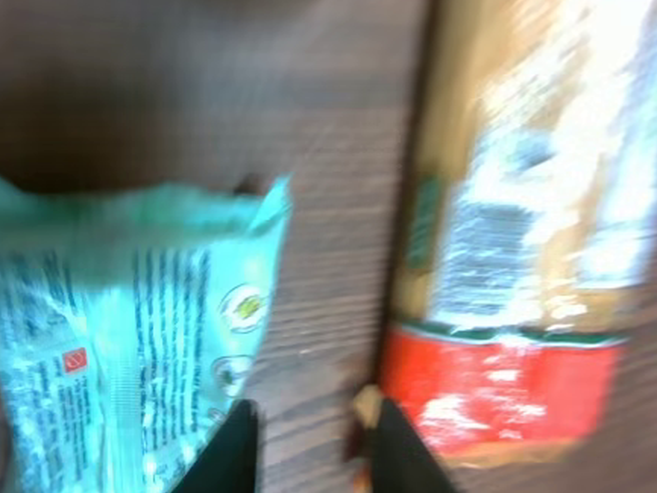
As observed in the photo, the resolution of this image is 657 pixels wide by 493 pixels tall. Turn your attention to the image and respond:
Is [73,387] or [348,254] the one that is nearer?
[73,387]

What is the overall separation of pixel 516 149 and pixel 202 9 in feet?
0.303

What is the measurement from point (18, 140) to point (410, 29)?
0.365 feet

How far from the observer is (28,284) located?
4.04 inches

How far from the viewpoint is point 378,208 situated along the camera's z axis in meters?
0.161

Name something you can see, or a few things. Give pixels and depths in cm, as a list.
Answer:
- teal packet (108, 340): 11.4 cm
- pasta pack (531, 204): 14.4 cm

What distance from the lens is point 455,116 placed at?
0.461ft

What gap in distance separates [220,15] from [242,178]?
4.3 centimetres

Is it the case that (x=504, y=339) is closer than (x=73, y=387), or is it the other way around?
(x=73, y=387)

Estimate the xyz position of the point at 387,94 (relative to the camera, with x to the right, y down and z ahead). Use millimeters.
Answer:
(18, -46, 150)

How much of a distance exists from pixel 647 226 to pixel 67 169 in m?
0.170

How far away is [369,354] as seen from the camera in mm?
177

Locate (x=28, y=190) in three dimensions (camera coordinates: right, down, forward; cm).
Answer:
(-7.8, -1.5, 12.4)

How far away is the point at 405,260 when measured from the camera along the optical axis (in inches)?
6.23

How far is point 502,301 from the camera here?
0.500 feet

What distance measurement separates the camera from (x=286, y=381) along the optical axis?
168mm

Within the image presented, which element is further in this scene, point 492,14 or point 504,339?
point 504,339

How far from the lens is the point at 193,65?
0.129 m
